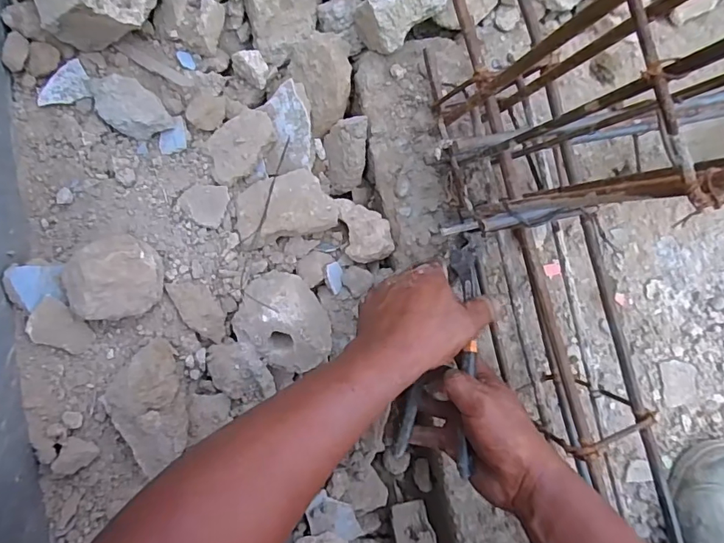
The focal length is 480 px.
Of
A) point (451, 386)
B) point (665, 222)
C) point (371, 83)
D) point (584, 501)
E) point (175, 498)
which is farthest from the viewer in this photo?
point (665, 222)

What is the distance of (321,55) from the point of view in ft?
1.670

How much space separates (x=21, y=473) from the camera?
371 mm

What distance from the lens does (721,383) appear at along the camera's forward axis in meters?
0.608

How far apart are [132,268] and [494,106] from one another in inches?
13.39

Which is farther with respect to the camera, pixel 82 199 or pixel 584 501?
pixel 82 199

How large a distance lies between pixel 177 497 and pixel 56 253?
0.989 ft

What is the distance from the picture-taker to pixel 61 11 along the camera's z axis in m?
0.388

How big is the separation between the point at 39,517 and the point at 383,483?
0.366 metres

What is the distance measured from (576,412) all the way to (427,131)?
30.3cm

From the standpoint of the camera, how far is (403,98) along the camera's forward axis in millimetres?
526

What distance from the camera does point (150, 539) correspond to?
0.236 m

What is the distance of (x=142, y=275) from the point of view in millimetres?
417

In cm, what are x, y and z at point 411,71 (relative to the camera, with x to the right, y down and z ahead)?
(5.3, -22.4, 52.8)

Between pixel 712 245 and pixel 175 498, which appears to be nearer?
pixel 175 498

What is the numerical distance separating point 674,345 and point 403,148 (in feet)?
1.259

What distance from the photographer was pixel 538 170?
462 millimetres

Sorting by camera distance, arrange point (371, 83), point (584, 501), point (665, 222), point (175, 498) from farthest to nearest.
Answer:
point (665, 222)
point (371, 83)
point (584, 501)
point (175, 498)

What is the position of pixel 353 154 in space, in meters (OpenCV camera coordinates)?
(-0.011, -0.131, 0.524)

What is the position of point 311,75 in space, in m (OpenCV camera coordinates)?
(-0.058, -0.221, 0.522)

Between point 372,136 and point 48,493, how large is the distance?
46.5cm

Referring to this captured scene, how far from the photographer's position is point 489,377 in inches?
18.00

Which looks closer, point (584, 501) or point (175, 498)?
point (175, 498)
